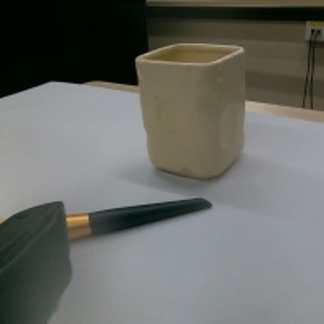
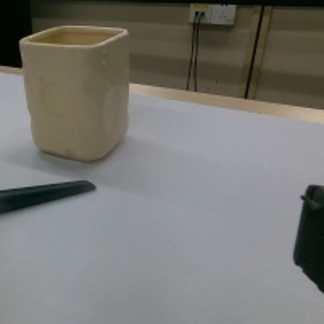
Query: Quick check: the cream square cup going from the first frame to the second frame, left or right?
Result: Left.
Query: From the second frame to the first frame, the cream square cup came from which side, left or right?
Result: Left.
